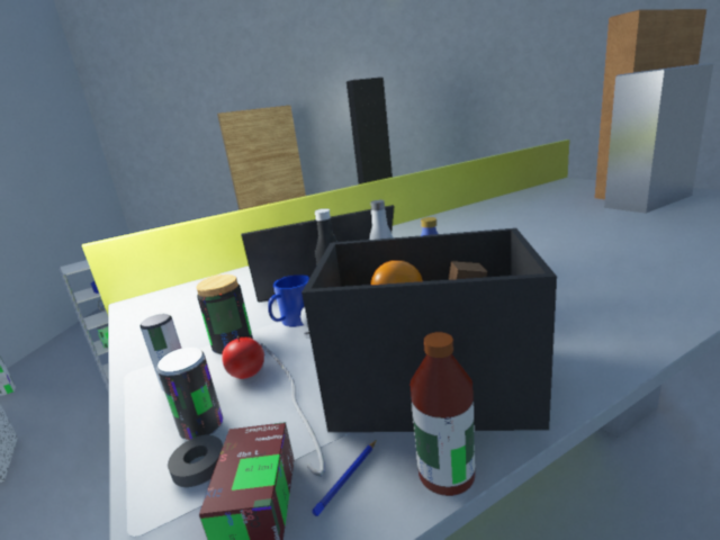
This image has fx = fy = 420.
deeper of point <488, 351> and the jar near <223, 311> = The jar near <223, 311>.
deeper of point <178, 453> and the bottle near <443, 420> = Point <178, 453>.
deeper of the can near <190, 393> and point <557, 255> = Point <557, 255>.
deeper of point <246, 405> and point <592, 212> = Point <592, 212>.
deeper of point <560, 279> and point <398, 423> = Point <560, 279>.
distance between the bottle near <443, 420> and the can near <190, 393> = 35 centimetres.
